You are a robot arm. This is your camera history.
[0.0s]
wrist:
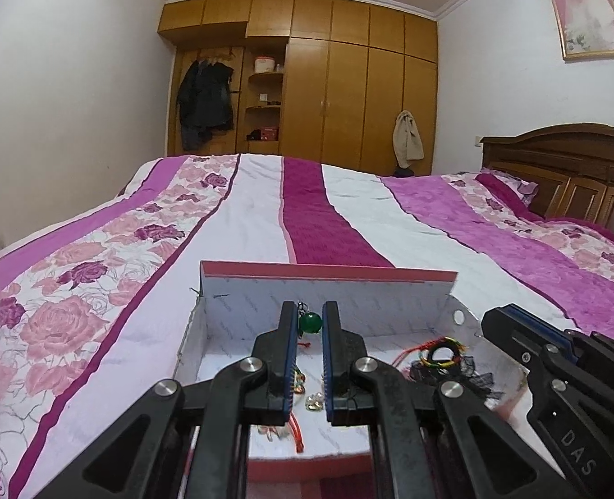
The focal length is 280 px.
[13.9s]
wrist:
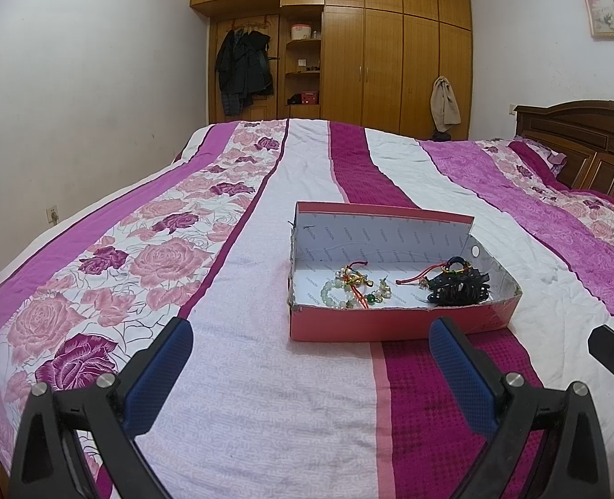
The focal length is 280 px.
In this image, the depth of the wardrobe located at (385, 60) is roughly 2.1m.
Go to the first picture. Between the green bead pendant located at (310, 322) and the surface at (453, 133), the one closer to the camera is the green bead pendant located at (310, 322).
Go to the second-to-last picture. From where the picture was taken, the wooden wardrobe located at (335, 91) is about 2.3m away.
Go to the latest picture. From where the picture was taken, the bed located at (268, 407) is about 0.2m away.
